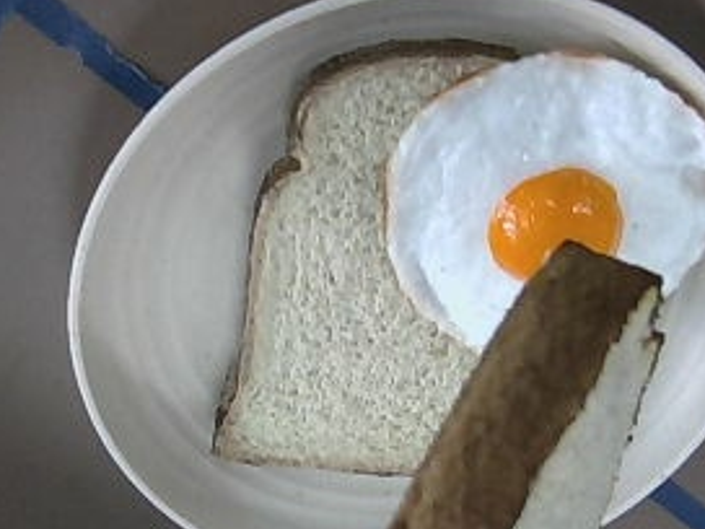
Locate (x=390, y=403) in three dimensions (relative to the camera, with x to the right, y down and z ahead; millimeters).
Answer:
(11, 42, 361)

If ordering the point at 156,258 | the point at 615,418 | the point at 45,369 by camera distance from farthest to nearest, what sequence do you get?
the point at 45,369 > the point at 156,258 > the point at 615,418

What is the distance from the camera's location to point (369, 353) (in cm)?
35.1

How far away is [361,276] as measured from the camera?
1.111 feet

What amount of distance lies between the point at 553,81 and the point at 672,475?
0.557 feet

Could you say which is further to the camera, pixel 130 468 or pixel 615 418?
pixel 130 468

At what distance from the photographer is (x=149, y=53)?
0.319 m

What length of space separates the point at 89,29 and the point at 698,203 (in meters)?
0.169

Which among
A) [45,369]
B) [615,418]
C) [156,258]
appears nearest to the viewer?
[615,418]

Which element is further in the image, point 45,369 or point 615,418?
point 45,369

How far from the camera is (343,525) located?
387mm

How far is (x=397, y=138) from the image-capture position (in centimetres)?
31.9

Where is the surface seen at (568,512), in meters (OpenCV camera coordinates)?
(0.032, 0.036, 0.177)

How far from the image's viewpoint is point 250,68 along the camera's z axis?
0.308m

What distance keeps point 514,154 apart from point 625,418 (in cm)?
13.6

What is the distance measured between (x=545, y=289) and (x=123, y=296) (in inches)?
6.80

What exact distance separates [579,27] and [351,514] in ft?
0.567

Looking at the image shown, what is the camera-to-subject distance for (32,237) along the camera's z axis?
0.342 m

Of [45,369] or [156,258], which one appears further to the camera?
[45,369]

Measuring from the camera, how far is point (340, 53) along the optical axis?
0.316 metres

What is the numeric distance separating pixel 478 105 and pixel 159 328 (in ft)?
0.371

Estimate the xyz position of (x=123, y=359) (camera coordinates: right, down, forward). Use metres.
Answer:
(-0.066, 0.027, 0.345)

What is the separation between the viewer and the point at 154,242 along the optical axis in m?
0.334
